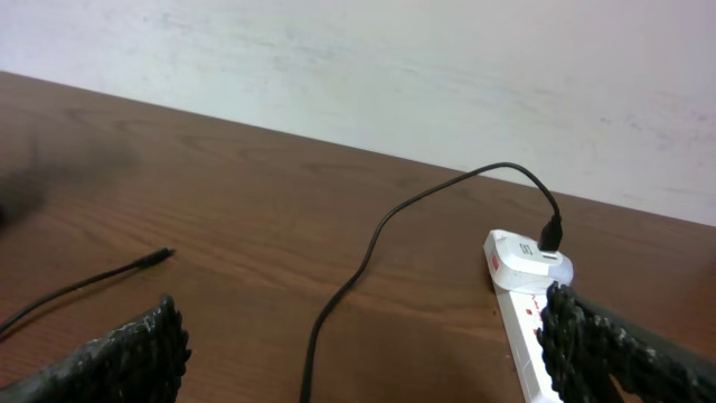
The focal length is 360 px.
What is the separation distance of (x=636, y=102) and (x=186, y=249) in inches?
24.76

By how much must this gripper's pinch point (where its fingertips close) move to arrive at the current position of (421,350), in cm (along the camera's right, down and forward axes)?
(5.4, 8.7, 19.7)

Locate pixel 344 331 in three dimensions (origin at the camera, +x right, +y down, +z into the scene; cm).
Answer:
(-0.9, 10.8, 29.6)

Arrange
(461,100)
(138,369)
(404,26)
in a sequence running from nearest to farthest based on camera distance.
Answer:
(138,369) < (404,26) < (461,100)

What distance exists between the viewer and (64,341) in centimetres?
25.1

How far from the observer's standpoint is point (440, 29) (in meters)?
0.52

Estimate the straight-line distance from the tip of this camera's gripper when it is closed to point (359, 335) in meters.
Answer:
0.21

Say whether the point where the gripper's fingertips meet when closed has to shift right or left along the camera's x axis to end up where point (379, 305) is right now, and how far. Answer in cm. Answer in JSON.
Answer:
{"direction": "right", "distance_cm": 2.3}

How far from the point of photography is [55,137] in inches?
19.48

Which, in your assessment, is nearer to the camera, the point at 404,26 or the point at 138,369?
the point at 138,369

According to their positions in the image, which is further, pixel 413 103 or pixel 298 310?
pixel 413 103

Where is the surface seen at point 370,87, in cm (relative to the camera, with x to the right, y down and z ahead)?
(2.5, -17.5, 56.8)

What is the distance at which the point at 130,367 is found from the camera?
75mm

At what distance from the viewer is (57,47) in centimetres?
61.7

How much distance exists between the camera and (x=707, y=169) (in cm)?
55.2

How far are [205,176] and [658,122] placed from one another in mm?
651

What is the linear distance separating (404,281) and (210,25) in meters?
0.49

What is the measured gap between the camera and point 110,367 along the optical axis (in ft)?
0.23

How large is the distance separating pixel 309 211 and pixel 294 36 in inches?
11.24

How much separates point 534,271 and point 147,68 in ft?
2.14

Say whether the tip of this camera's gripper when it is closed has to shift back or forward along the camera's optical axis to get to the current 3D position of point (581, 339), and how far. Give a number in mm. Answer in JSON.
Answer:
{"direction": "back", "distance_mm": 21}

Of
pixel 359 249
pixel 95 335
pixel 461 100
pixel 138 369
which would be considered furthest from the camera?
pixel 461 100

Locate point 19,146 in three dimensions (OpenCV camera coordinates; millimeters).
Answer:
(-430, -69, 462)

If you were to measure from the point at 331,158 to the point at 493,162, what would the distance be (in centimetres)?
26.7

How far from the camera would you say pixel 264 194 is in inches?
17.90

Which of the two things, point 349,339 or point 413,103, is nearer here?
point 349,339

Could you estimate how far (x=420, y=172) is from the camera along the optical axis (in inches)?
22.73
